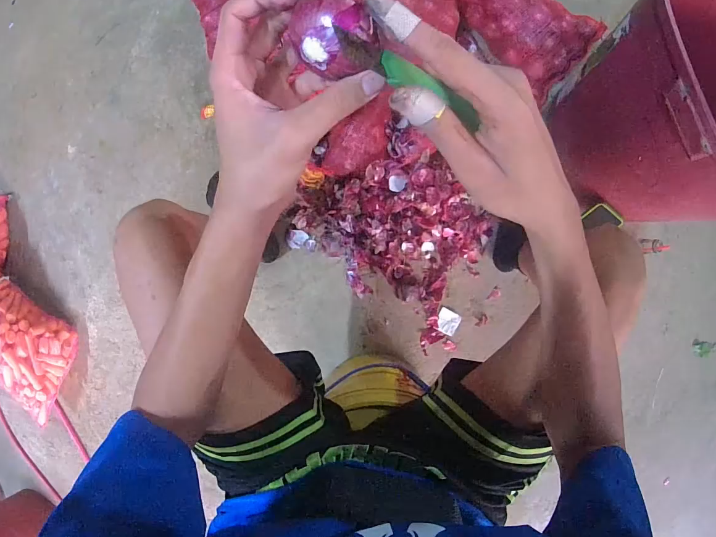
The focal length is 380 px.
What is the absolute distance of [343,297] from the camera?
83.7 centimetres

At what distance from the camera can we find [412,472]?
391 millimetres

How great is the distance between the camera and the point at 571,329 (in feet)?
0.871

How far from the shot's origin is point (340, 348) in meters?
0.856

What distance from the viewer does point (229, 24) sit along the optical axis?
18.9cm

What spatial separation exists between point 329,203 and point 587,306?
630mm

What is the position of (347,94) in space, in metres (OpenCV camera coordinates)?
(-0.003, -0.099, 0.202)

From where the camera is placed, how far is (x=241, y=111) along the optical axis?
208 mm

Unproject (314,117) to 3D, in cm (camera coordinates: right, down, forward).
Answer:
(-2.3, -8.6, 20.5)

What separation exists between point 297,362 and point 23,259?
3.358 feet

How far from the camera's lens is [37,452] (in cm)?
88.5

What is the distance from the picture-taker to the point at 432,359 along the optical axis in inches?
32.96

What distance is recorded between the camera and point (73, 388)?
853 mm

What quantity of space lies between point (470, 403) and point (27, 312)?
1.078 meters

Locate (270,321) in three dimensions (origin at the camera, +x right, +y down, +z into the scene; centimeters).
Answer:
(-19.7, 12.1, 84.9)
